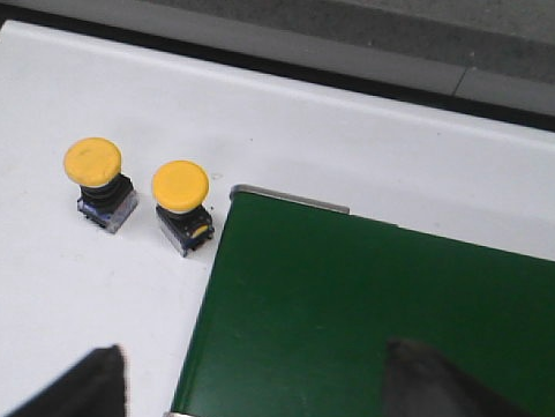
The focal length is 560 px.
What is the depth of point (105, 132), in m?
0.477
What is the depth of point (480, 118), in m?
0.496
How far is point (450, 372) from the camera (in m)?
0.098
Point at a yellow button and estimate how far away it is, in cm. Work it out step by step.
Position in the image: (92, 161)
Edge pixels: (64, 162), (120, 162)
Apparent span = 120 - 64 = 56 px
Actual span: about 3.7 cm
Depth = focal length * actual span / apparent span = 560 * 3.7 / 56 = 37.0 cm
